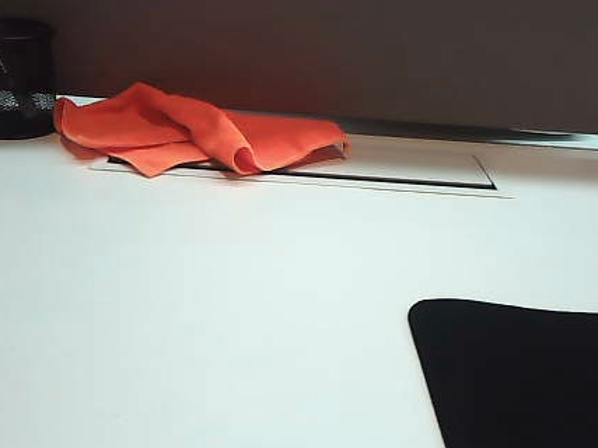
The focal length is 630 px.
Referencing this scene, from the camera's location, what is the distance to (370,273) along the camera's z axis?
46.2cm

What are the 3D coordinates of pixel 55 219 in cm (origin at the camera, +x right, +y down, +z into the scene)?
(-19.0, -0.4, 50.1)

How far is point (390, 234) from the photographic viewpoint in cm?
52.0

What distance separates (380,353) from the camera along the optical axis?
0.380m

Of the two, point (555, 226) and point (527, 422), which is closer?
point (527, 422)

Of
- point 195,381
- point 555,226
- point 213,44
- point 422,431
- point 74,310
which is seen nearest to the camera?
point 422,431

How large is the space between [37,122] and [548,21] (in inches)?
20.96

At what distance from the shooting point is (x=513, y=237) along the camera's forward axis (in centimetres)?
53.1

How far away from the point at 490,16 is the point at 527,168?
162 mm

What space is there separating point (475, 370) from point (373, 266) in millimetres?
125

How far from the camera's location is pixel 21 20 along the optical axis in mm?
664

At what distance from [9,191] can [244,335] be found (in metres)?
0.276

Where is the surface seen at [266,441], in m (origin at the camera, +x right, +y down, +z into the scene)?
(-0.016, 0.108, 0.311)

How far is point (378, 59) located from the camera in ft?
2.238

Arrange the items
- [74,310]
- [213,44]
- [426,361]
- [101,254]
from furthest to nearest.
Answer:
[213,44] > [101,254] > [74,310] > [426,361]

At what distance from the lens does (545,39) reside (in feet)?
2.199

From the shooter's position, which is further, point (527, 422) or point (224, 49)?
point (224, 49)

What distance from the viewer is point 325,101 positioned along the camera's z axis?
708mm

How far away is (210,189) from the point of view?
1.872 ft

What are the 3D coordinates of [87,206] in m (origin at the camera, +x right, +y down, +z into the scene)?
(-0.173, -0.014, 0.525)

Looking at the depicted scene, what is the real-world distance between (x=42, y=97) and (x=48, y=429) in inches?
17.17

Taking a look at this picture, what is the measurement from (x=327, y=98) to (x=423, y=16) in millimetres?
131
